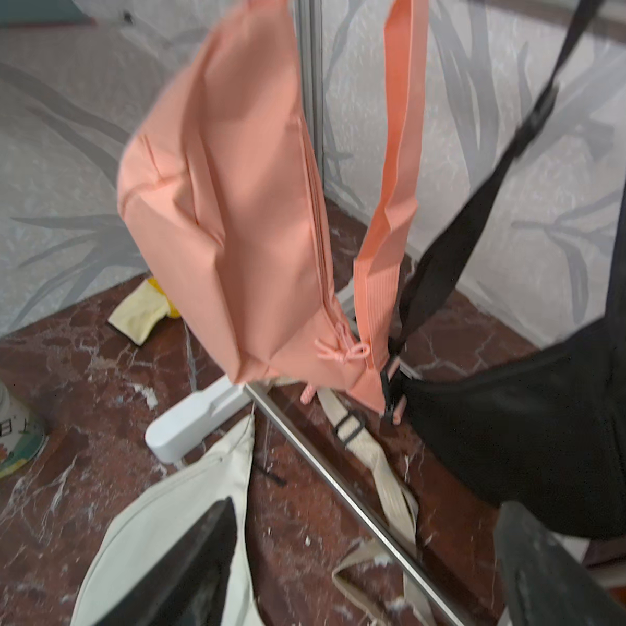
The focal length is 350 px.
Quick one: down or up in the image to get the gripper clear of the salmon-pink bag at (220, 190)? down
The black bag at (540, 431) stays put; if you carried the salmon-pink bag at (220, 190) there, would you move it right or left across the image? right
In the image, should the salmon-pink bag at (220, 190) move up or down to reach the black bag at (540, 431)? down
